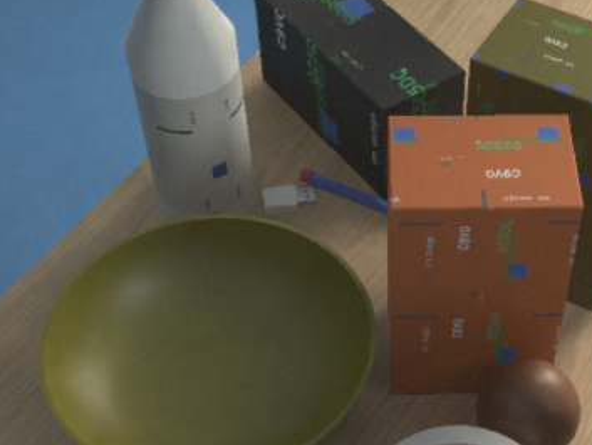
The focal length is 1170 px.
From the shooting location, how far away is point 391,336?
623 mm

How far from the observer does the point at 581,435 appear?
637 mm

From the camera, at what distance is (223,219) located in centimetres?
70.2

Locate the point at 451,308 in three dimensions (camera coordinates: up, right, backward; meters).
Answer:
(-0.044, 0.081, -0.604)

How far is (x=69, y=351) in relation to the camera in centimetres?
66.5

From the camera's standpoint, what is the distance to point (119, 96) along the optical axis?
6.063 feet

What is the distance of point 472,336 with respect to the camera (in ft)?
2.039

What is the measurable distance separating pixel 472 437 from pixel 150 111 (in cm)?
26.9

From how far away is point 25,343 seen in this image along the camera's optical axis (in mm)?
707

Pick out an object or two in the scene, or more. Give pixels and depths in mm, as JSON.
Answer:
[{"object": "bowl", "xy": [207, 351], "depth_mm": 689}]

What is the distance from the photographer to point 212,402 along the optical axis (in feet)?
2.181

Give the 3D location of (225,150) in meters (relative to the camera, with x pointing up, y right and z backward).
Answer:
(0.043, -0.042, -0.720)

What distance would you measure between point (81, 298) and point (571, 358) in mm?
285
